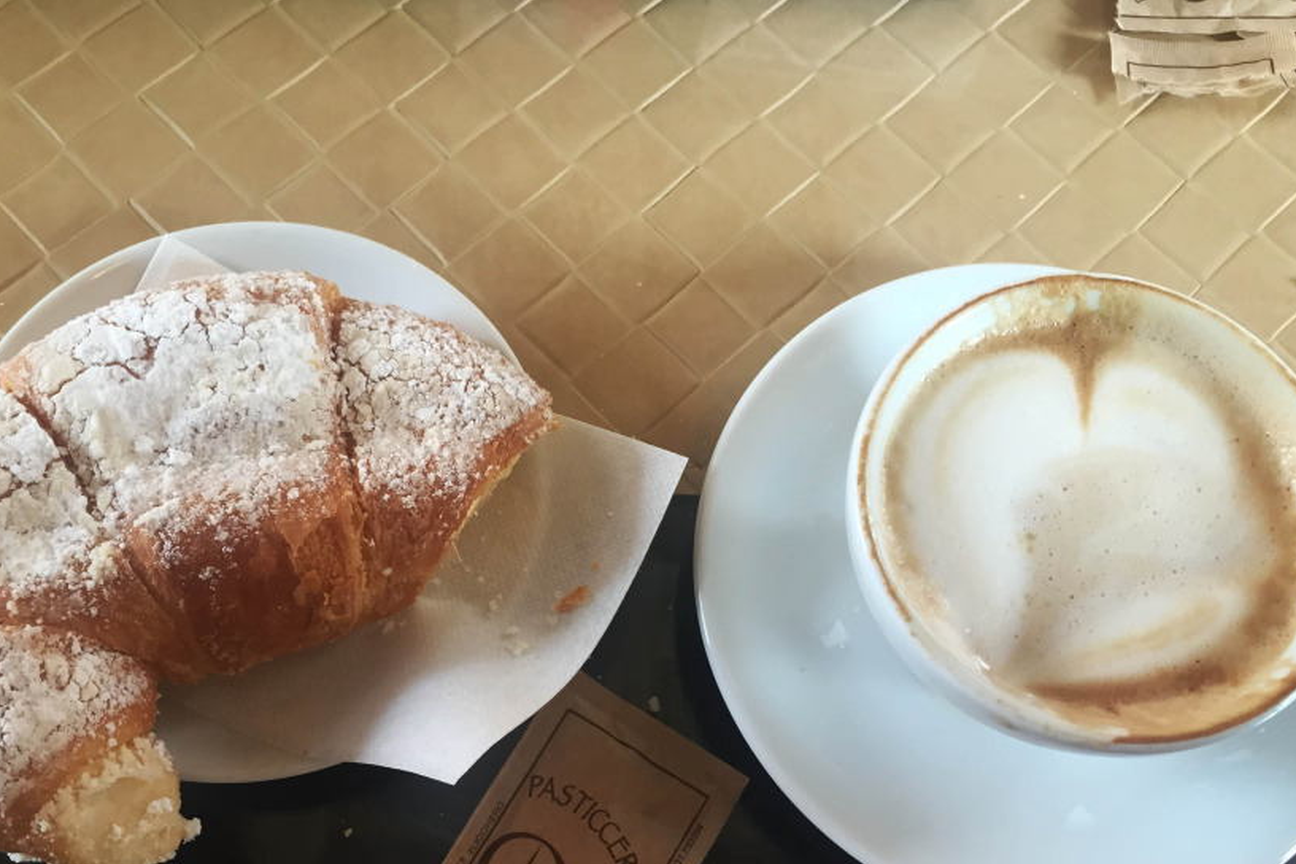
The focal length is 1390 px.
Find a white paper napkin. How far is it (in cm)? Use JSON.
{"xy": [451, 623], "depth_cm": 30.4}
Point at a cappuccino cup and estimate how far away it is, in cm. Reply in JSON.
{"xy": [1110, 520], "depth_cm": 28.2}
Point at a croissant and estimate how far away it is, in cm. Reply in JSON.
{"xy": [161, 540], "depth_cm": 26.5}
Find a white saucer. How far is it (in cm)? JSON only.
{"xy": [929, 748], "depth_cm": 29.2}
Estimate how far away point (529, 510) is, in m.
0.310
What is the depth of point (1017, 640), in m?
0.277
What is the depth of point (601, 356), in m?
0.346
